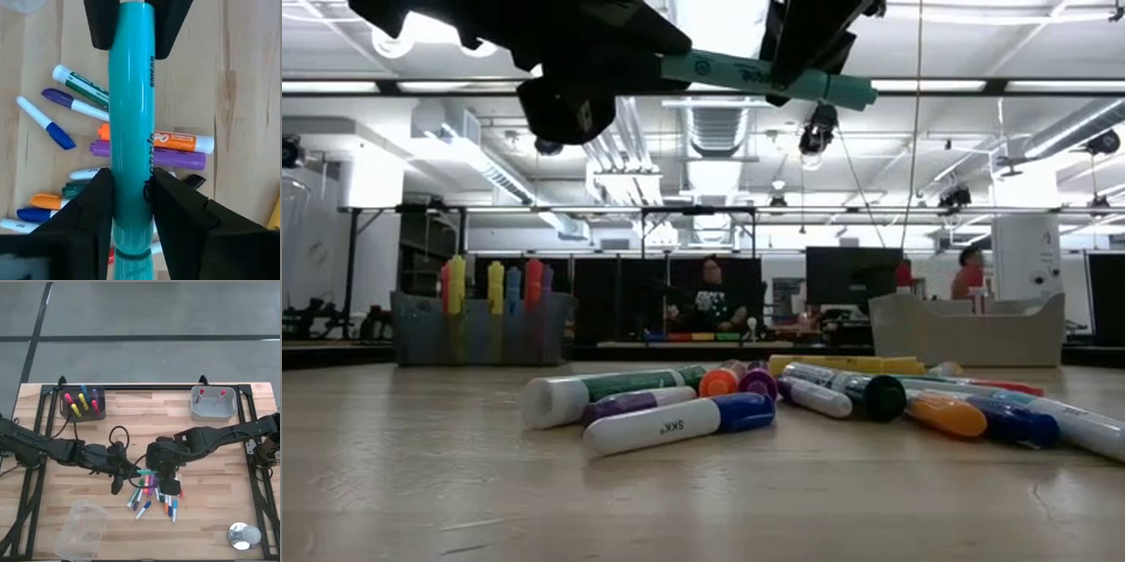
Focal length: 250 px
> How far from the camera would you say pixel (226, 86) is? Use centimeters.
28.8cm
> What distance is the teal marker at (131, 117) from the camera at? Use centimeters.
9.2cm
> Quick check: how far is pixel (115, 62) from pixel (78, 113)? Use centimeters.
20.0cm
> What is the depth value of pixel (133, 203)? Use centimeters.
9.4cm
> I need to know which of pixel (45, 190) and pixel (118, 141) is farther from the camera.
Pixel (45, 190)
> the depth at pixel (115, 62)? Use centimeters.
9.2cm
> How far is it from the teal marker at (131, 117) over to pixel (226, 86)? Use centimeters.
22.5cm
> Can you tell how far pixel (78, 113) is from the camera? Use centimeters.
28.2cm
